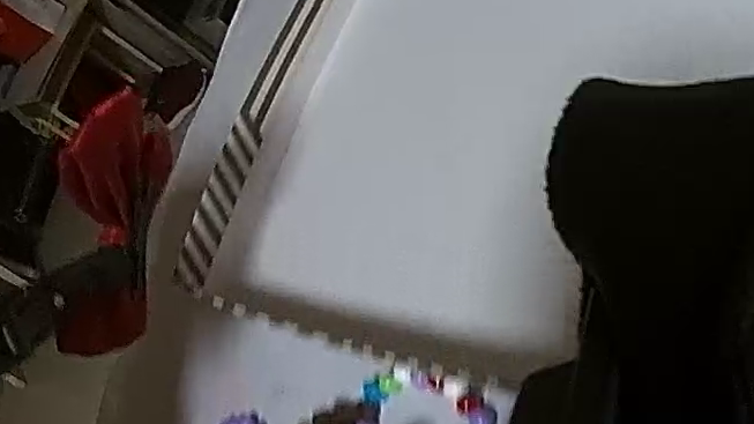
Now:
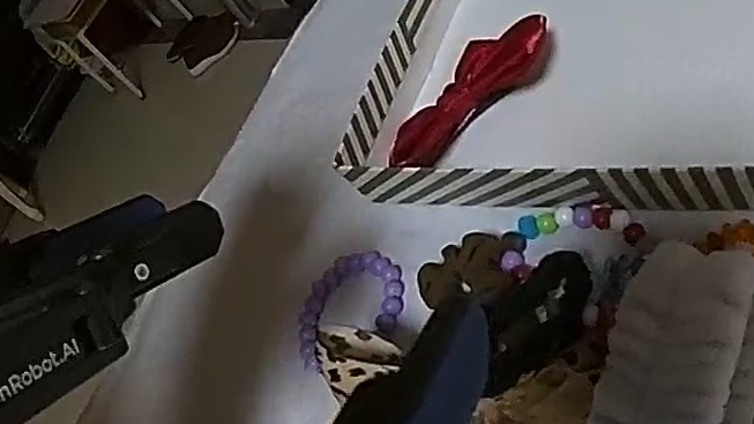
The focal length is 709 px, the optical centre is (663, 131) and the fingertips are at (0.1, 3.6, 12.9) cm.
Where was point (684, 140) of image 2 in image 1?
[523, 275]
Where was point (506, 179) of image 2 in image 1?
[349, 317]
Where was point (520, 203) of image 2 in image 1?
[364, 353]
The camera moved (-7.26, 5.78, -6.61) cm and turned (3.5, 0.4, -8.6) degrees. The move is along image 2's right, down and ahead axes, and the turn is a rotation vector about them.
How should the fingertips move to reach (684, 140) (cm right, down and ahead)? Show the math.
In image 1: (523, 275)
Lens distortion: small
With the camera's turn undone = (523, 275) rotated by (-3.5, -0.4, 8.6) degrees = (492, 297)
Shift in x = 492 − 684 = -192 px
Pixels from centre = 492 − 663 = -171 px
Depth = (focal length × move right − pixels from centre × move ahead) ÷ shift = (709 × (-7.26) − (-171) × (-6.61)) ÷ (-192) = (-5147.34 − 1130.31) ÷ (-192) = -6277.65 ÷ (-192) = 32.7 cm
Right of the camera = (x − centre x) × depth ÷ focal length = (684 − 663) × 32.7 ÷ 709 = 1.0 cm
Down from the camera = (y − centre y) × depth ÷ focal length = (140 − 131) × 32.7 ÷ 709 = 0.4 cm
From the fingertips = (right, down, depth) − fingertips = (1.0, 0.4, 32.7) − (0.1, 3.6, 12.9) = (0.9, -3.2, 19.8) cm
Would the fingertips close on that exact spot? no
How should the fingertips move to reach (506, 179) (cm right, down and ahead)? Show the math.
In image 1: (349, 317)
Lens distortion: too large to triangulate
Estimated depth ≈ 29.9 cm
Right of the camera = (x − centre x) × depth ÷ focal length = (506 − 663) × 29.9 ÷ 709 = -6.6 cm
Down from the camera = (y − centre y) × depth ÷ focal length = (179 − 131) × 29.9 ÷ 709 = 2.0 cm
From the fingertips = (right, down, depth) − fingertips = (-6.6, 2.0, 29.9) − (0.1, 3.6, 12.9) = (-6.7, -1.6, 17.0) cm
Would the fingertips close on that exact spot? no
